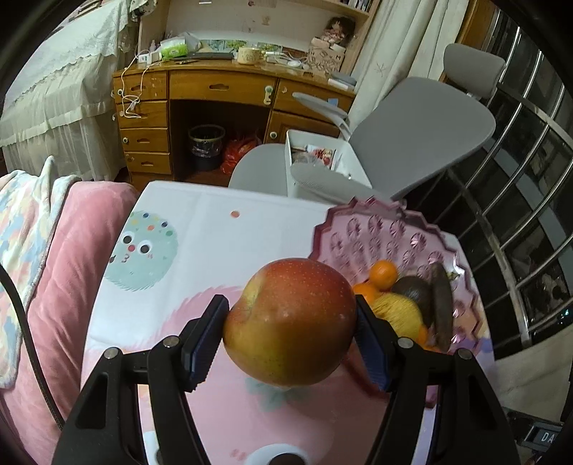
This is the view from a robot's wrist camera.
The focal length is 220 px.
Question: Range to the white box at <322, 157>, in cm? Digits only.
Answer: 75.3

Question: I want the one farther from the camera, the wooden desk at <214, 93> or the pink fruit bowl at <362, 233>.
Answer: wooden desk

Question: How far apart are the wooden desk at <214, 93> and the white box at <322, 157> in real space, point to point, in cm? Digits only.
Answer: 56.7

Question: The spot at <466, 246> — depth, in cm? Digits only.
Answer: 49.9

Question: I want to know how far the cartoon-print cloth at <214, 229> is from the pink fruit bowl at <362, 233>. Give it in cm. Digits only.
Answer: 20.1

Question: Distance from camera: which is greater, the grey chair at <411, 132> or the cartoon-print cloth at <214, 229>?
Answer: grey chair

Question: Which sits closer to the camera, the spot at <211, 159> or the large red-yellow apple at <290, 318>, in this frame?
Answer: large red-yellow apple at <290, 318>

Question: The spot at <240, 258> and the spot at <212, 314>: which is further from the camera?
Answer: spot at <240, 258>

